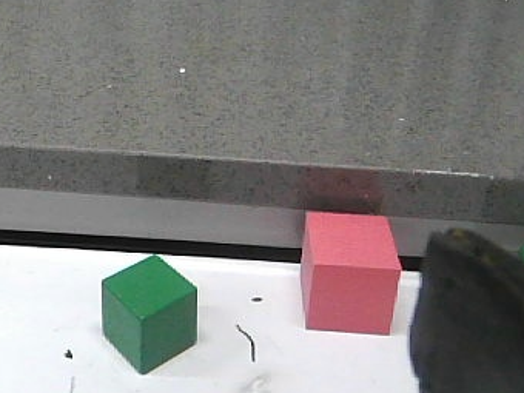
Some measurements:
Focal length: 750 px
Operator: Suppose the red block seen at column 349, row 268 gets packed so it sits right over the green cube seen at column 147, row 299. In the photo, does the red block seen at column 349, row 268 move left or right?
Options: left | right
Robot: left
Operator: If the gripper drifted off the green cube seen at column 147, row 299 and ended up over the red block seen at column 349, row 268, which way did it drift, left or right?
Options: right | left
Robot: right
